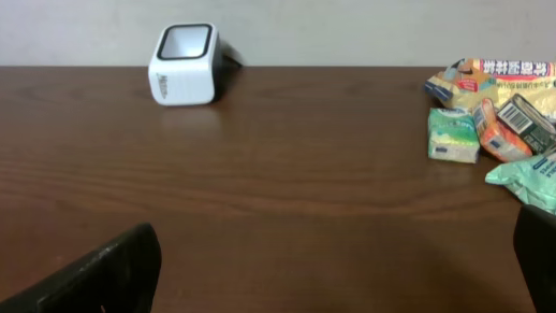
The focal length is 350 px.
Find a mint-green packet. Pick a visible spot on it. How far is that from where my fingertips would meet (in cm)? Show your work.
Where the fingertips would meet: pixel (326, 247), depth ≈ 9.5 cm
Mint-green packet: pixel (453, 137), depth ≈ 38.2 cm
Ahead = object depth − fingertip depth = 38.2 − 9.5 = 28.7 cm
Right of the fingertips ≈ 13.9 cm
Down from the fingertips ≈ -1.5 cm
Straight-line distance = √(ahead² + right² + down²) = √(28.7² + 13.9² + (-1.5)²) = 31.9 cm
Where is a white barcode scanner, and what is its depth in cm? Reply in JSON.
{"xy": [186, 59], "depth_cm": 47.8}
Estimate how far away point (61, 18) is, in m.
0.60
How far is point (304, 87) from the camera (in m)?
0.55
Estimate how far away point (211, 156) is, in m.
0.41
